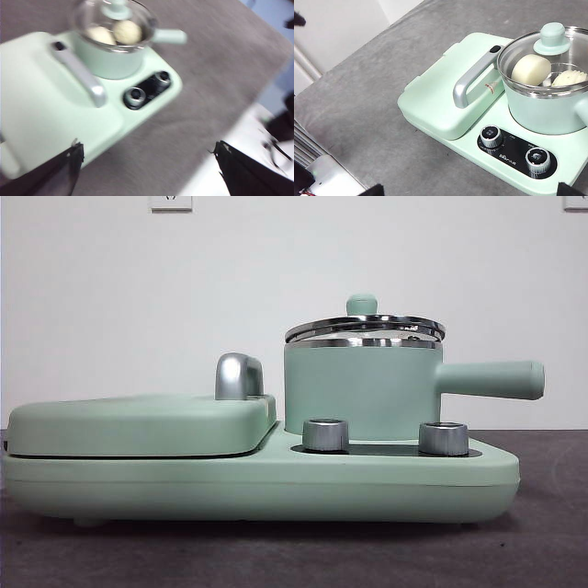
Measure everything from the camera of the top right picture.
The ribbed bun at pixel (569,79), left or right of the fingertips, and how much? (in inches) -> Around 5.6 inches right.
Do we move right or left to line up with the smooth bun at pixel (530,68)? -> From what I can see, right.
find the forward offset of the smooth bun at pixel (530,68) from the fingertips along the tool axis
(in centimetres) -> 29.9 centimetres more.
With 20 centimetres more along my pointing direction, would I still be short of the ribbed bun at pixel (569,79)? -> yes
